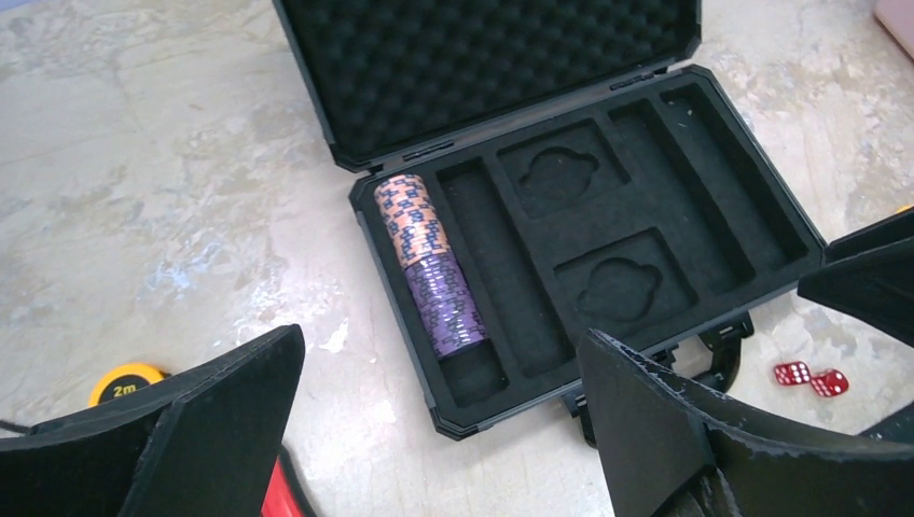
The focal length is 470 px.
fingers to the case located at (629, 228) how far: About 25.6cm.
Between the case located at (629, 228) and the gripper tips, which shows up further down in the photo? In the photo, the gripper tips appear further down.
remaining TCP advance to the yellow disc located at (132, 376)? Roughly 8.6cm ahead of the tips.
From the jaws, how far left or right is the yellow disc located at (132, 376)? That's 24.2cm left.
